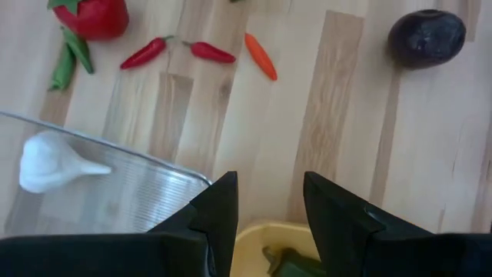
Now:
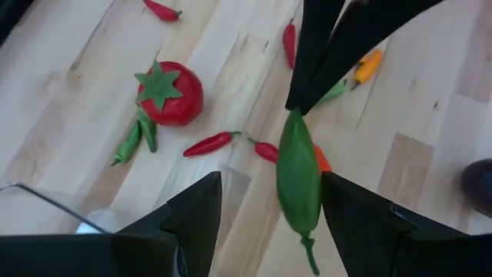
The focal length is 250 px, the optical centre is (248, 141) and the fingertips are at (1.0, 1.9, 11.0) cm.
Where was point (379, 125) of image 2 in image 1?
[309, 5]
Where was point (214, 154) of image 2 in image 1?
[152, 64]
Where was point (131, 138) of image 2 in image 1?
[64, 63]
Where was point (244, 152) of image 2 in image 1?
[181, 56]
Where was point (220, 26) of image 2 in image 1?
out of view
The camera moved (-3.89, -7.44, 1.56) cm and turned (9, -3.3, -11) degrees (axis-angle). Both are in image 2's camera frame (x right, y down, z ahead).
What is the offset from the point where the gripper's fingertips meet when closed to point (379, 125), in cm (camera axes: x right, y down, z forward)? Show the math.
In image 1: (309, 5)
Lens distortion: small
Without the rotation = (309, 5) rotated by (-9, 3.3, 11) degrees = (340, 65)
Disparity in y = 65 - 125 = -60 px
Pixels from centre = 65 - 141 = -76 px
Depth = (focal length · move down - pixels from centre · move ahead) / disparity = (250 · (-7.44) - (-76) · 1.56) / (-60) = (-1860 - (-118.56)) / (-60) = -1741.44 / (-60) = 29.0 cm
Right of the camera = (x - centre x) · depth / focal length = (379 - 248) · 29.0 / 250 = 15.2 cm
Down from the camera = (y - centre y) · depth / focal length = (125 - 141) · 29.0 / 250 = -1.9 cm
Offset = (right, down, depth) - fingertips = (15.2, -1.9, 29.0) - (1.0, 1.9, 11.0) = (14.2, -3.8, 18.0) cm
Between the fingers? no
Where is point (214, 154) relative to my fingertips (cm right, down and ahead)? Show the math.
In image 1: (152, 64)
Lens distortion: small
Without the rotation = (152, 64) rotated by (-9, 3.3, 11) degrees = (183, 92)
Disparity in y = 92 - 154 = -62 px
Pixels from centre = 92 - 141 = -49 px
Depth = (focal length · move down - pixels from centre · move ahead) / disparity = (250 · (-7.44) - (-49) · 1.56) / (-62) = (-1860 - (-76.44)) / (-62) = -1783.56 / (-62) = 28.8 cm
Right of the camera = (x - centre x) · depth / focal length = (214 - 248) · 28.8 / 250 = -3.9 cm
Down from the camera = (y - centre y) · depth / focal length = (154 - 141) · 28.8 / 250 = 1.5 cm
Offset = (right, down, depth) - fingertips = (-3.9, 1.5, 28.8) - (1.0, 1.9, 11.0) = (-4.9, -0.4, 17.8) cm
Between the fingers? no
